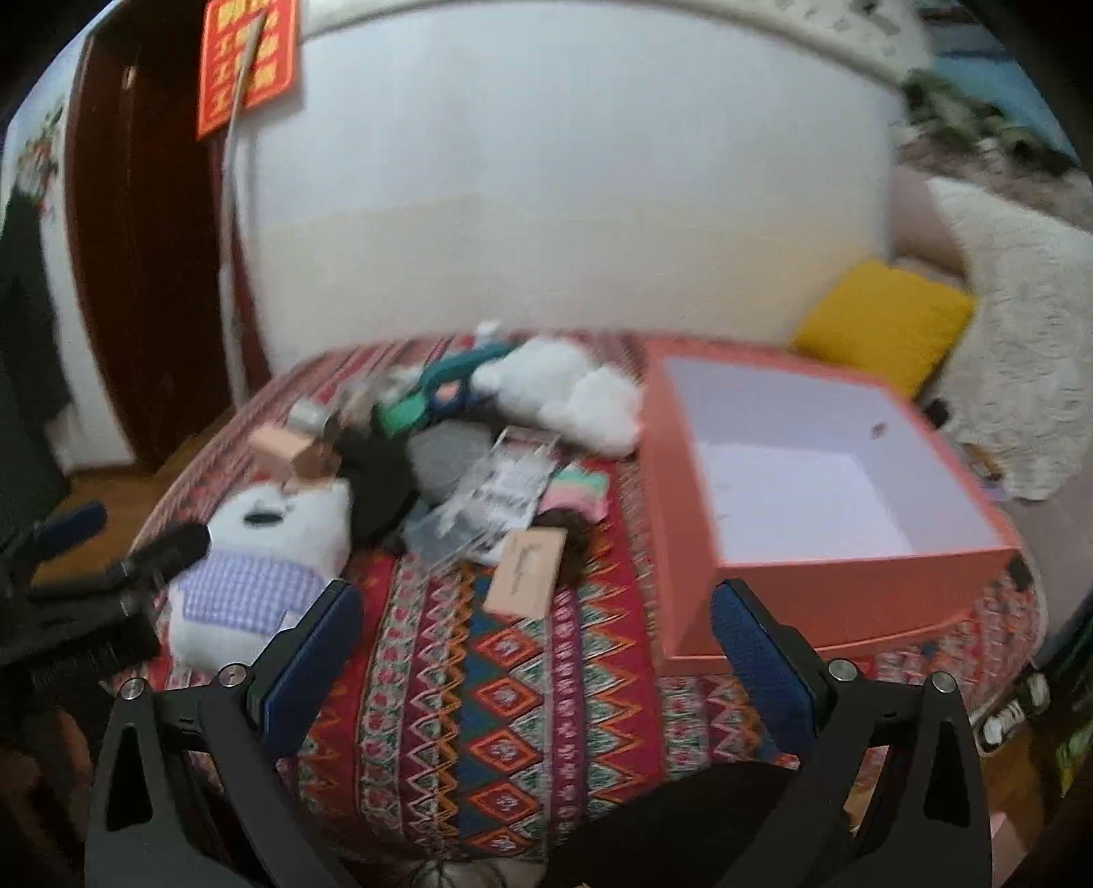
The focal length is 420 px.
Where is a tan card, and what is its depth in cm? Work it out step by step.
Pixel: (521, 590)
Edges: (499, 563), (556, 578)
Span in pixels = √((556 − 499)² + (578 − 563)²) = 59 px
Real span ≈ 5.0 cm
Distance = focal length × real span / span in pixels = 420 × 5.0 / 59 = 35.6 cm
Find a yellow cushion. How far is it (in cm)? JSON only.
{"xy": [886, 322], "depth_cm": 63.9}
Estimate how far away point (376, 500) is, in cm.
36.9
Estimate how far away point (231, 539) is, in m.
0.27
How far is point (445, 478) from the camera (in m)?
0.40
